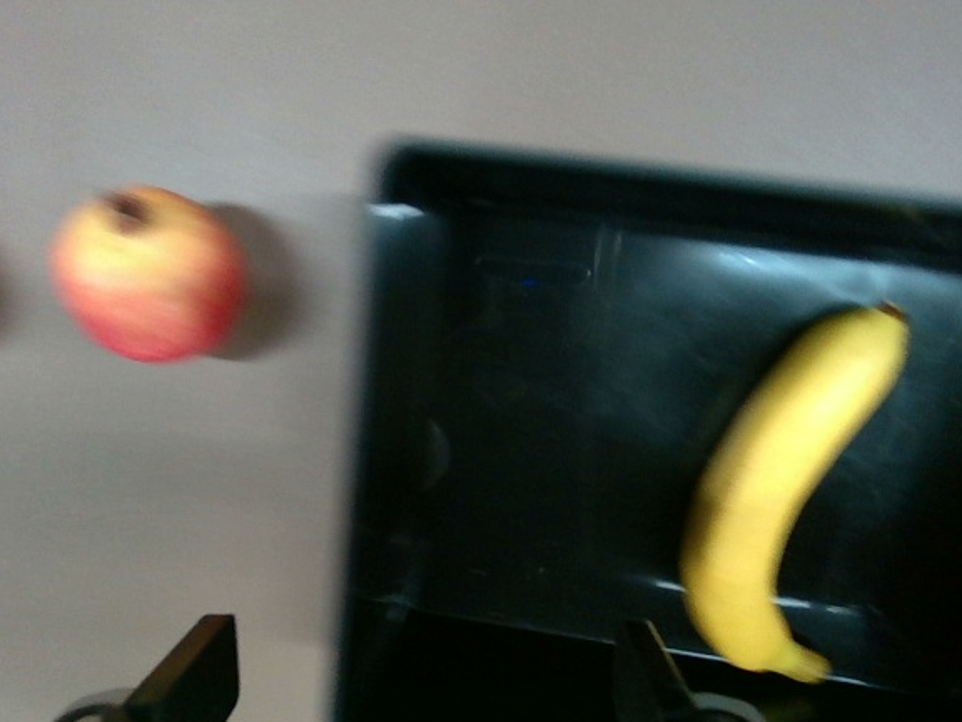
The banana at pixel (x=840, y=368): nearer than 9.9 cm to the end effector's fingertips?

no

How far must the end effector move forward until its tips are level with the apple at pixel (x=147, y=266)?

10.8 cm

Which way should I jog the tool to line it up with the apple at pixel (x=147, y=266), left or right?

left

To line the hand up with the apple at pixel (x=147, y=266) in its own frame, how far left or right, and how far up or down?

12.0 cm left, 11.1 cm up

